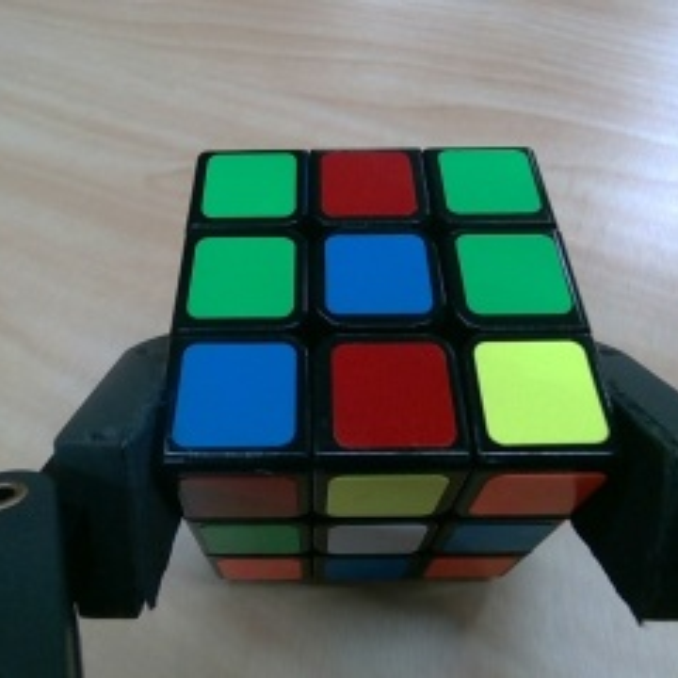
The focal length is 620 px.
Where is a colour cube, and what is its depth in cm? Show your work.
Pixel: (388, 413)
Opposite edges: (169, 367), (593, 362)
Apparent size = √((593 − 169)² + (367 − 362)²) = 424 px
True size ≈ 5.2 cm
Distance from the camera = focal length × true size ÷ apparent size = 620 × 5.2 ÷ 424 = 7.6 cm
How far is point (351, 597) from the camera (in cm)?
11.8
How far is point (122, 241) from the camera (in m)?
0.168
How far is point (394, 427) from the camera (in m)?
0.070
